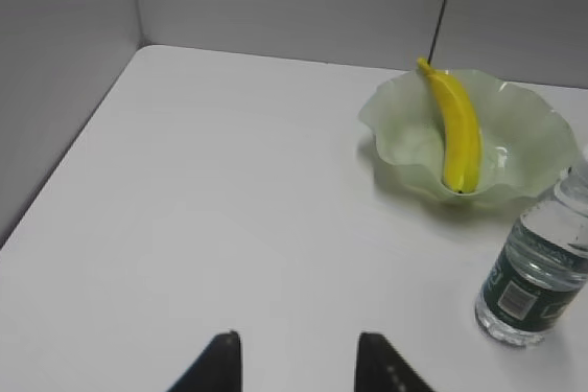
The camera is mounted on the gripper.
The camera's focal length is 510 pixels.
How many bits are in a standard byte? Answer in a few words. Eight bits
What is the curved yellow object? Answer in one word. Banana
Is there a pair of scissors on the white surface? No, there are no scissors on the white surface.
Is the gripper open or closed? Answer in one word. Open
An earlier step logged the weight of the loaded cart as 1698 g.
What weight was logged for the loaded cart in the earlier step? The loaded cart's logged weight was 1698 g.
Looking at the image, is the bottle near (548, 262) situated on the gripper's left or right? The side of the gripper that the bottle near (548, 262) is on is the right.
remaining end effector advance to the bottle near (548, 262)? The along-axis distance from the fingertips to the bottle near (548, 262) works out to 8.3 inches.
